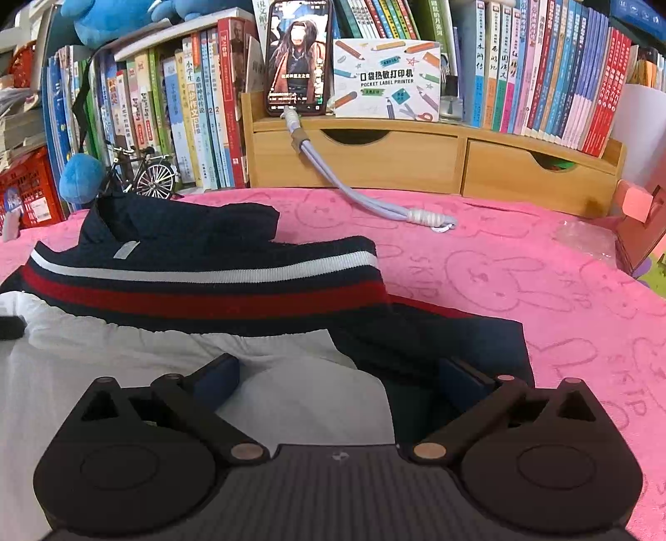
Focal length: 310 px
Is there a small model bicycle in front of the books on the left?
Yes, a small black bicycle stands in front of the books there.
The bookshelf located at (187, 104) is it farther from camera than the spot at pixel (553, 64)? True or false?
true
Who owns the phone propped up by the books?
Can't tell from the photo.
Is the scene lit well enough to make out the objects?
Yes, the scene is brightly and fairly evenly lit, so the objects are easy to make out.
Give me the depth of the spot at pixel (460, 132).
approx. 29.1 cm
